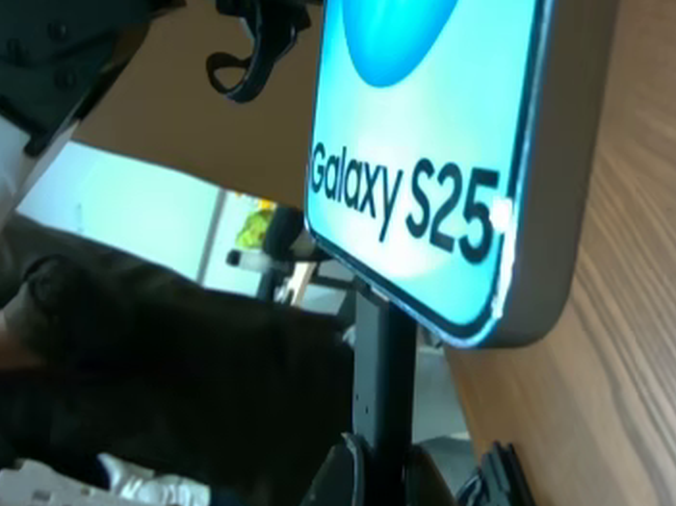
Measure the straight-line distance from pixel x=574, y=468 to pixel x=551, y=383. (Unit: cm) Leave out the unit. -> 7
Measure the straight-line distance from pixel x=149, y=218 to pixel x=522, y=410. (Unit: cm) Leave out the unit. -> 223
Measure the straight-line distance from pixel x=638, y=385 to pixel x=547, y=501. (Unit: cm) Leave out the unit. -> 13
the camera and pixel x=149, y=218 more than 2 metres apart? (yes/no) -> Yes
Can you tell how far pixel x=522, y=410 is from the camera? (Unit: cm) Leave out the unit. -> 52
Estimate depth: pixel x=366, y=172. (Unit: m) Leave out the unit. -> 0.08
